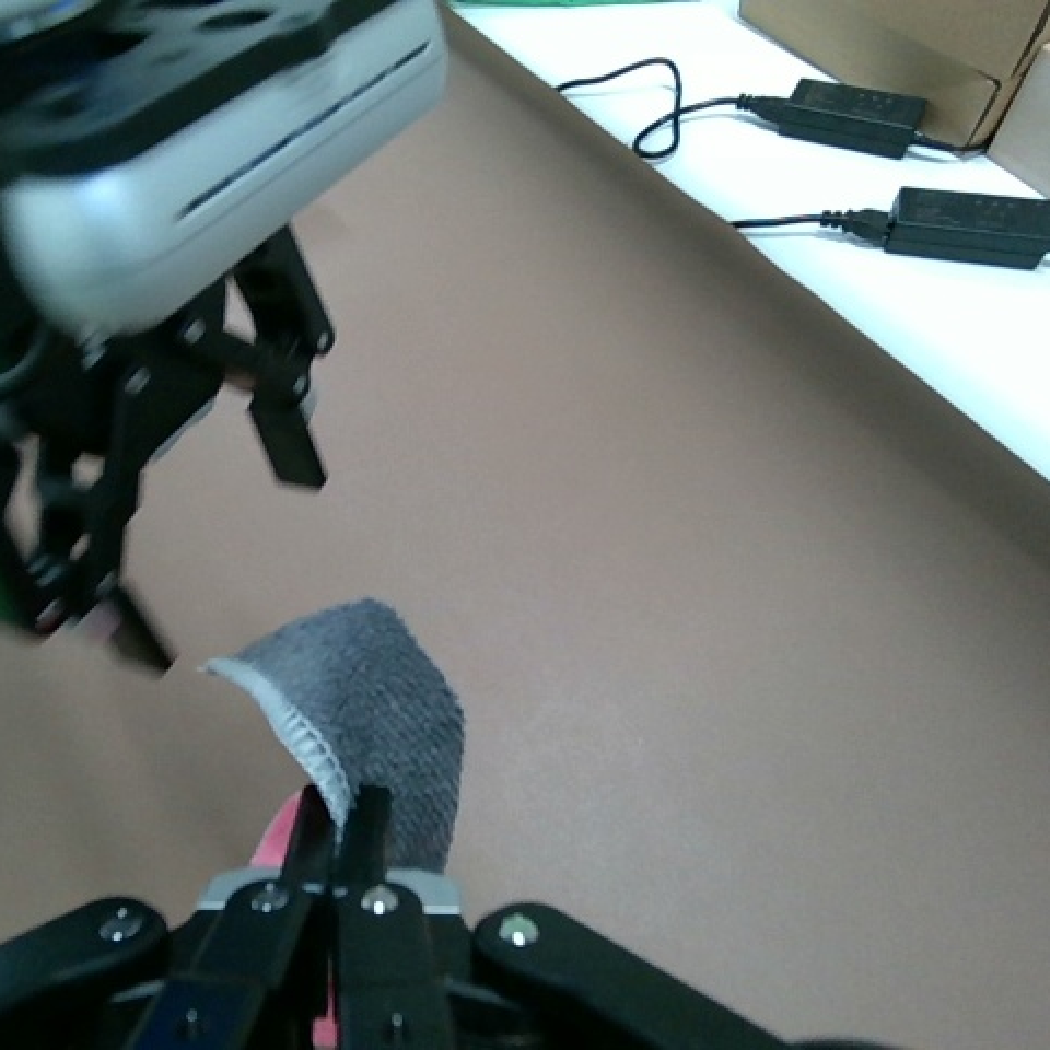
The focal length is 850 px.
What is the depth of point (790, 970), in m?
0.421
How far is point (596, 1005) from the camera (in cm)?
9.5
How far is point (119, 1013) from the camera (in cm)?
10.5
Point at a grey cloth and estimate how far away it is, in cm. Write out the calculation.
Position in the image: (344, 683)
Opposite edges: (290, 626), (453, 823)
Size in pixels = √((453 − 290)² + (823 − 626)²) = 256 px
Actual size ≈ 5.3 cm
Distance = focal length × actual size / size in pixels = 850 × 5.3 / 256 = 17.6 cm
